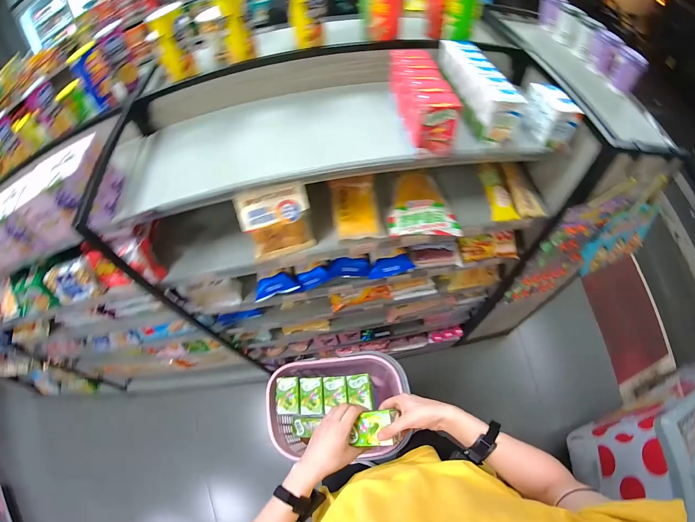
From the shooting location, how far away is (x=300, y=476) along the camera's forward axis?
0.464 metres

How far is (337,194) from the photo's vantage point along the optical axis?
0.670 meters

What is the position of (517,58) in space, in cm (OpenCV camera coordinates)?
(39.2, -49.0, 60.9)

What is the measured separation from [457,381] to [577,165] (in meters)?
1.276

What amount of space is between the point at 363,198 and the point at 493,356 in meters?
1.435

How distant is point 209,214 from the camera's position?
2.516ft

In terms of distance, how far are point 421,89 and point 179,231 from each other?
61.7cm

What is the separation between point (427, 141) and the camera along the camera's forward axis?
50.7cm

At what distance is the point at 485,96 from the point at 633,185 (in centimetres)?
39.6

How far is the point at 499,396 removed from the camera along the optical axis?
5.228ft

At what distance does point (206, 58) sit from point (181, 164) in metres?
0.339

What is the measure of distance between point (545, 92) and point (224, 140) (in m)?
0.617

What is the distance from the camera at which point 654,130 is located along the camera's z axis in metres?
0.537

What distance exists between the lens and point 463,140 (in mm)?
559

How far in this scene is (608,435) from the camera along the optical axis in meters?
1.012

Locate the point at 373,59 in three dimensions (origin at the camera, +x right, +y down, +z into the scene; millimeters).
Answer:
(54, -478, 685)

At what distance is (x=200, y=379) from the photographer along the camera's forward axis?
59.03 inches

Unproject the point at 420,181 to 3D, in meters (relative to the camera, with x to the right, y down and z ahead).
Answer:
(0.162, -0.180, 0.726)
